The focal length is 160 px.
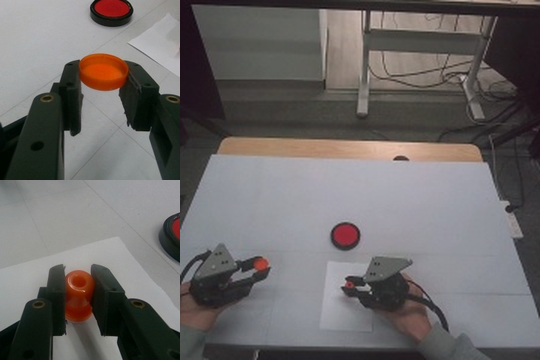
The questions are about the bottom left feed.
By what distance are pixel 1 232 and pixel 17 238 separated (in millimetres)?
21

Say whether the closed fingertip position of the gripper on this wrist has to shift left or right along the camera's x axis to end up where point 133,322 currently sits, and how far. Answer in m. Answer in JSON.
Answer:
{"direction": "right", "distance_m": 0.025}

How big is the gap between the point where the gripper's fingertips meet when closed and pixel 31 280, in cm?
4.1

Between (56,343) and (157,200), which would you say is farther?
(157,200)

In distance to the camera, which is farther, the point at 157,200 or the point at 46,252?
the point at 157,200

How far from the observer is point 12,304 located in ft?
0.372

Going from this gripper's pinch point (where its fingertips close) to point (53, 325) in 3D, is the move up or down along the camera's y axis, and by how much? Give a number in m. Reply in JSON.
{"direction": "down", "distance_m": 0.019}

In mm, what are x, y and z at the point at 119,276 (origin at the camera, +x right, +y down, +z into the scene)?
(24, 5, 140)

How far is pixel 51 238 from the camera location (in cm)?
16.0

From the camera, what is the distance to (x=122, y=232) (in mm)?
175

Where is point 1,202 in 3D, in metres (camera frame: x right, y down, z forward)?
(-0.110, -0.085, 0.189)

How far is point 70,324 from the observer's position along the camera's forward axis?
0.313 ft

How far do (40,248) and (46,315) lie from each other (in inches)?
4.03

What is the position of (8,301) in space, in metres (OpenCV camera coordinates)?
(-0.061, 0.024, 0.114)

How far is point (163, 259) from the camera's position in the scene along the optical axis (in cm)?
15.6

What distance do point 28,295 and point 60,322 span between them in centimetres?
5.8

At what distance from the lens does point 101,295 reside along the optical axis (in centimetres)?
7.9

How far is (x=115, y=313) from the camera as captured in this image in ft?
0.250

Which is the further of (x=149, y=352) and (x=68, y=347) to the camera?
(x=68, y=347)

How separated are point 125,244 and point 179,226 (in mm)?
51

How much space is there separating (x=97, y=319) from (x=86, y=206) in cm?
15.2

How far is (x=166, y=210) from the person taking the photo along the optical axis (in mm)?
204

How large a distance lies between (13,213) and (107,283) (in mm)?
157

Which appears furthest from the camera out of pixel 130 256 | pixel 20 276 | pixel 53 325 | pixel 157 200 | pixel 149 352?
pixel 157 200

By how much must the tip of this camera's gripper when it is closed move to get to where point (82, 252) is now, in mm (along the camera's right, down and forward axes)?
(2, -23, 40)

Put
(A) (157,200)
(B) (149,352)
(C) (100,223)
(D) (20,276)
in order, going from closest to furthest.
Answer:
(B) (149,352) → (D) (20,276) → (C) (100,223) → (A) (157,200)

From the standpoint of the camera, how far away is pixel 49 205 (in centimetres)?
19.3
